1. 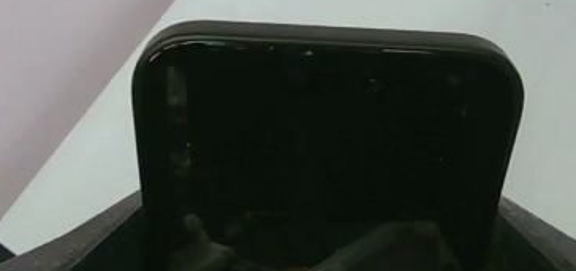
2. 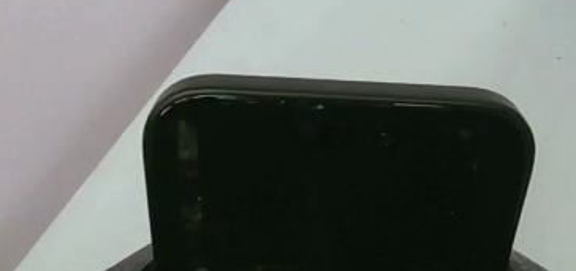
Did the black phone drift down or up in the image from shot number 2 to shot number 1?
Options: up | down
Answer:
up
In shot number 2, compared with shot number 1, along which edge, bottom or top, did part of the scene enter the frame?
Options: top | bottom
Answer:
top
